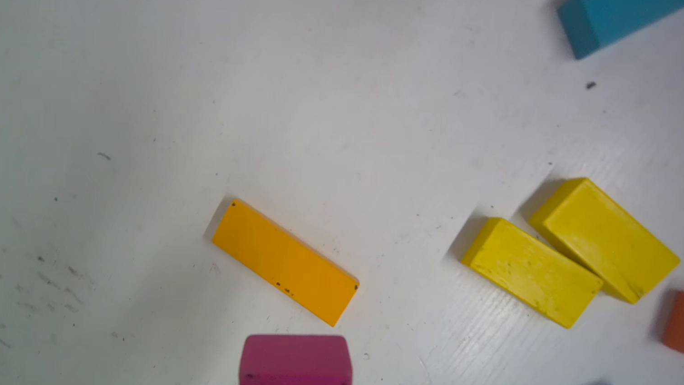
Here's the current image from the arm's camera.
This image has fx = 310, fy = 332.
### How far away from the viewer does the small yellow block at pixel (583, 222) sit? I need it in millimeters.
158 mm

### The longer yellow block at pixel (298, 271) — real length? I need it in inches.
3.5 in

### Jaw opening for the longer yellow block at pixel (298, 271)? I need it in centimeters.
3.0 cm

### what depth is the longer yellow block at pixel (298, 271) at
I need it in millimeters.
181 mm

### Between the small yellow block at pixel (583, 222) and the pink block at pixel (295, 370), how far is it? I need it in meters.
0.175 m

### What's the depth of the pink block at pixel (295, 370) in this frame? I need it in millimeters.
74 mm

